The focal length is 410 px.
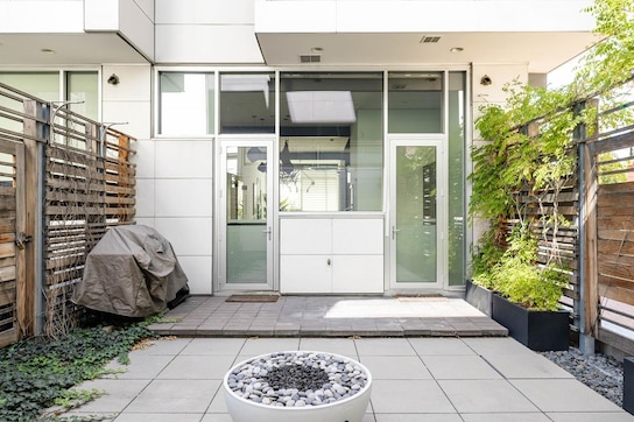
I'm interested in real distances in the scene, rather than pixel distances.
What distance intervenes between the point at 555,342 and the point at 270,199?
389 cm

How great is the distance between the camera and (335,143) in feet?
19.6

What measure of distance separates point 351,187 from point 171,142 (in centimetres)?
265

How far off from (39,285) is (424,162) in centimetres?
485

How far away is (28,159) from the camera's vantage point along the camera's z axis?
150 inches

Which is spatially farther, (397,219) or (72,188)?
(397,219)

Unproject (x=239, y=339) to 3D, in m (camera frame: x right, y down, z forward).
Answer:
(-0.78, 1.29, 4.13)

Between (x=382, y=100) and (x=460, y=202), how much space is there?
185cm

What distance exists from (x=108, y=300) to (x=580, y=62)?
16.5 feet

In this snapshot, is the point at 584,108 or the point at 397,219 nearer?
the point at 584,108

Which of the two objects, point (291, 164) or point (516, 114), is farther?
point (291, 164)

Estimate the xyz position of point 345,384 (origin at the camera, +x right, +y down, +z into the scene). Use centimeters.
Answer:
(15, 91, 214)

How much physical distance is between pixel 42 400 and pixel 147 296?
1720 mm

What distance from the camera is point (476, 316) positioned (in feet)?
15.4

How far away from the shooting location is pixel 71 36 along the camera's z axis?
5085mm

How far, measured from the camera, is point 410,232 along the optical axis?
19.5 feet

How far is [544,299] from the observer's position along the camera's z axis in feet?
13.0

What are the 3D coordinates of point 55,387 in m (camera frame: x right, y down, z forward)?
(-1.81, 1.22, 2.86)

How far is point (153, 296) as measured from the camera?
452 cm

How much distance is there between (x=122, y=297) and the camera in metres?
4.19

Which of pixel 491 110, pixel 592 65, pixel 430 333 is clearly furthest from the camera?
pixel 491 110

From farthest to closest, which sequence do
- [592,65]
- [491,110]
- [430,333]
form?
[491,110], [430,333], [592,65]

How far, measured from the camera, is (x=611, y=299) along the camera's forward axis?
3.45 meters
